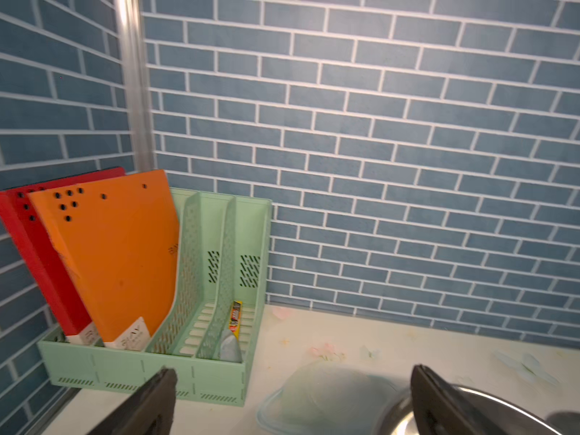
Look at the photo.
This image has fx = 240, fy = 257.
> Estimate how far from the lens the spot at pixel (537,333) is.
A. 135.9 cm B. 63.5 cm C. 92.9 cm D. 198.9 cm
B. 63.5 cm
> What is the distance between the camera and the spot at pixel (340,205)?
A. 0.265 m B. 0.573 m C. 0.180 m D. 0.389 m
B. 0.573 m
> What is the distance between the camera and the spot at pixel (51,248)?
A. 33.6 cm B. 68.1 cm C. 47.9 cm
A. 33.6 cm
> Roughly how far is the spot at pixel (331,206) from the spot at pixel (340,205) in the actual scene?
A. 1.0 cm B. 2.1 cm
B. 2.1 cm
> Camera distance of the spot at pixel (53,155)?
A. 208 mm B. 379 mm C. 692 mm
B. 379 mm
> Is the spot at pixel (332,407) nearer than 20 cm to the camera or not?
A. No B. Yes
A. No
